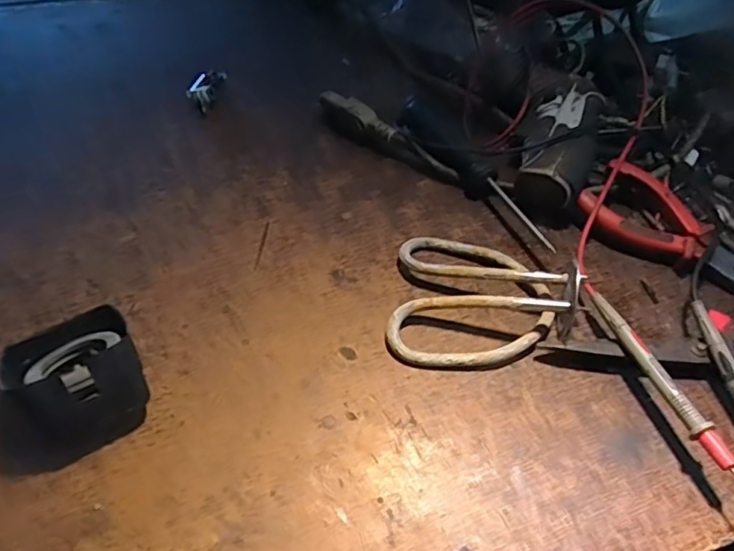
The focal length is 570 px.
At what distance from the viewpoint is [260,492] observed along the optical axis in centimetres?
26.7

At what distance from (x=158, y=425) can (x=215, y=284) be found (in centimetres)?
9.1

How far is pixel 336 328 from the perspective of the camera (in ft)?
1.078

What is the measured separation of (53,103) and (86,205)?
12.4 cm

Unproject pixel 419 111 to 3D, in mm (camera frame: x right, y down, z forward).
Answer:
(41, -127, 444)

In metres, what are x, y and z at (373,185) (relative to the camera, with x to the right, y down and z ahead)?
(0.005, -0.064, 0.409)

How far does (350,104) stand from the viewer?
0.432 m

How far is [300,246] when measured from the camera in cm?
36.6

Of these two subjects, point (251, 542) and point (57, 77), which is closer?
point (251, 542)

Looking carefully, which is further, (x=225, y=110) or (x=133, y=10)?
(x=133, y=10)

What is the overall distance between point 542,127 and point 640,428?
8.53 inches

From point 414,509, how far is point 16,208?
0.994ft

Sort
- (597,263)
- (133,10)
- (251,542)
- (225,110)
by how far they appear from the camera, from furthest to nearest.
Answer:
(133,10) > (225,110) > (597,263) > (251,542)

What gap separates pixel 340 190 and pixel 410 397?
16.6 centimetres

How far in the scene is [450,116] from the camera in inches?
17.46

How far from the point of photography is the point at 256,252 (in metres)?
0.361

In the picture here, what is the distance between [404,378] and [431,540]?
83mm

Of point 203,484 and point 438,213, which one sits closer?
point 203,484

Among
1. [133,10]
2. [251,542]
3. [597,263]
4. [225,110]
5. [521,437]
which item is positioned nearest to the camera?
[251,542]

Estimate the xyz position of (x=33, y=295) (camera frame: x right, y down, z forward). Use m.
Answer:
(-0.187, 0.011, 0.331)

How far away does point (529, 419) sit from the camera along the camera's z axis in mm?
297

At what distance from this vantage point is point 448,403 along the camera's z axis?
29.9 cm

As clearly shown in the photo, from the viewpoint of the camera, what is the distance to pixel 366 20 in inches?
21.68
